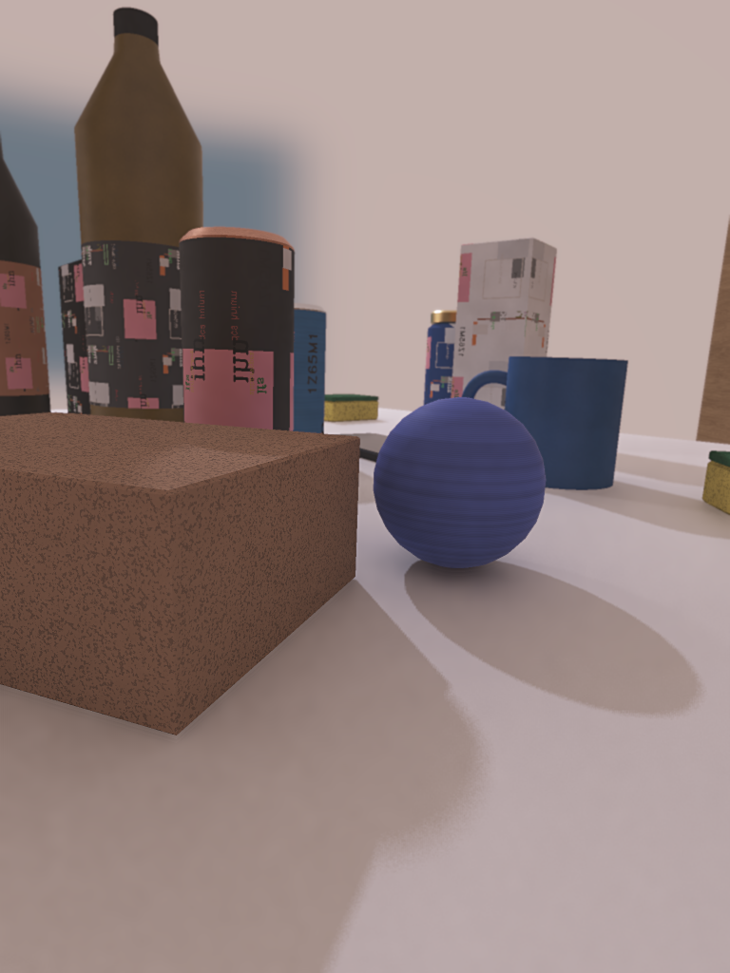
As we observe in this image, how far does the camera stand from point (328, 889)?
90mm

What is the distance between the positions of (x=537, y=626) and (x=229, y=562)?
101mm

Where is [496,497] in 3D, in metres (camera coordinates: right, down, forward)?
(0.045, 0.004, 0.203)

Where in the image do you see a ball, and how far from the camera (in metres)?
[459, 483], 0.202 metres

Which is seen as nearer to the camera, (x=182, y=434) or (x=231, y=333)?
(x=182, y=434)

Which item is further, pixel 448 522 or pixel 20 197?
pixel 20 197

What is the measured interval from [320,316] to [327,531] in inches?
12.70

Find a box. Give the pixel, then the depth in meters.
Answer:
(501,309), 0.613 meters

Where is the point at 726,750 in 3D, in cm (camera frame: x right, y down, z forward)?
(7.8, 5.7, 12.8)

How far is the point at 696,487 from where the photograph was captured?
42.1 cm

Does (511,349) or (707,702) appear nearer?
(707,702)

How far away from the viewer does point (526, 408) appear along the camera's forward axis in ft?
1.323

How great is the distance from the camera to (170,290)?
427 millimetres

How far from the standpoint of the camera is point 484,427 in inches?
8.18

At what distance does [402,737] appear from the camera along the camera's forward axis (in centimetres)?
12.8

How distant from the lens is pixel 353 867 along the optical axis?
3.73 inches

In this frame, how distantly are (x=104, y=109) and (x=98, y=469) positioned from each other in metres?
0.380

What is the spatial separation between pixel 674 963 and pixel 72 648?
121 mm

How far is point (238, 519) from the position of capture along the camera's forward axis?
0.139m
